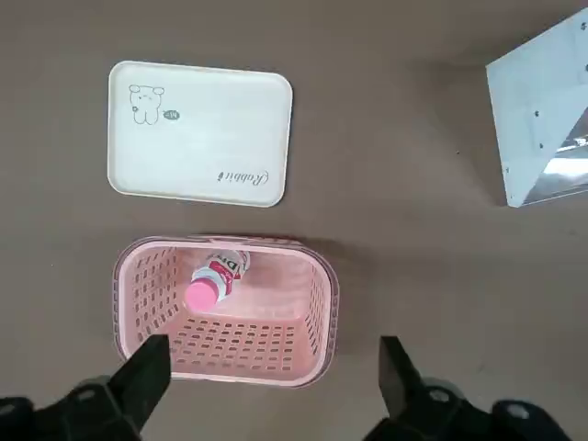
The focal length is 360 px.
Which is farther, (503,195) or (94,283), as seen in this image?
(94,283)

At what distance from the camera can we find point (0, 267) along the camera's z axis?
2.139ft

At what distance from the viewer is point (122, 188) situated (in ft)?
2.047

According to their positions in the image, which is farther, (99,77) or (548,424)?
(99,77)

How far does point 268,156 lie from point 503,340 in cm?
53.8

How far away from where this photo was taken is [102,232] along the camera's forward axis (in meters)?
0.638

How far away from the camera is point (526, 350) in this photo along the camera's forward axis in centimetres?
64.9

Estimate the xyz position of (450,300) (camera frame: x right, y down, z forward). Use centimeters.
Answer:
(27.9, 13.6, 63.9)

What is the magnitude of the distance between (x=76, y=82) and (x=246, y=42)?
29.7 cm

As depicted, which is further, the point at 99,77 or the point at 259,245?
the point at 99,77

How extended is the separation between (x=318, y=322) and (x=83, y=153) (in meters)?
0.494

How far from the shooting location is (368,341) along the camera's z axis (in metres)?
0.655

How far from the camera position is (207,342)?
1.911ft

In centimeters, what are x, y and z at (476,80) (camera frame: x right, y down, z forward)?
(29.8, -23.9, 58.3)

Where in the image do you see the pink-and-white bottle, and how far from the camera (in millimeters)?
[213, 281], 452 millimeters

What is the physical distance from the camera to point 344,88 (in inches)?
23.24

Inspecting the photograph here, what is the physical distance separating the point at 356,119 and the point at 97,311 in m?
0.584

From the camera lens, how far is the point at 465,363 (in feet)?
2.151
